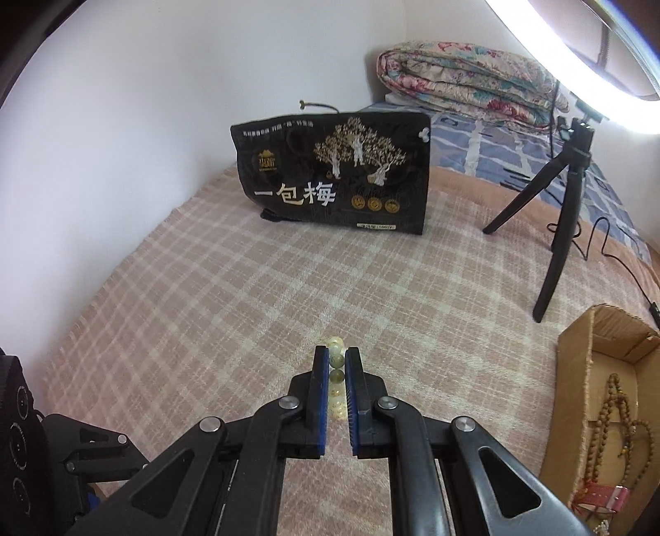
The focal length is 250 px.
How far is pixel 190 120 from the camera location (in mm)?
362

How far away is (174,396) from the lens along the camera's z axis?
0.200 metres

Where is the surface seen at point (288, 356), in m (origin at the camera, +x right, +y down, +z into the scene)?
(-0.039, 0.062, 0.217)

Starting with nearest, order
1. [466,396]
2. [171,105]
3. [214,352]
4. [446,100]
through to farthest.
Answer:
[466,396] < [214,352] < [171,105] < [446,100]

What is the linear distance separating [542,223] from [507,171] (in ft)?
0.704

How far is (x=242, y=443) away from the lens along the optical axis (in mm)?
63

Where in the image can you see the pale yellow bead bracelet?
[335, 358]

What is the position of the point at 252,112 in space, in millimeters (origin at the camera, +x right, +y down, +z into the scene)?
(-185, -407, 473)

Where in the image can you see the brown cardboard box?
(573,396)

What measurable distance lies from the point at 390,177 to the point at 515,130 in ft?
2.785

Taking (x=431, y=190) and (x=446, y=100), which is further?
(x=446, y=100)

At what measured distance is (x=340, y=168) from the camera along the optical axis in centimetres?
25.9

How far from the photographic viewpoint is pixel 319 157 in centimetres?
25.8

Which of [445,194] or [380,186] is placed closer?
[380,186]

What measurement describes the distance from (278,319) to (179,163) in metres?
0.398

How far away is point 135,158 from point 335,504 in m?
0.550

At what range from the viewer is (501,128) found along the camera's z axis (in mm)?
618

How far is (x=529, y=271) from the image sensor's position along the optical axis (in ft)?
0.774

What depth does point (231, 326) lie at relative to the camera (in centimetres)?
24.3
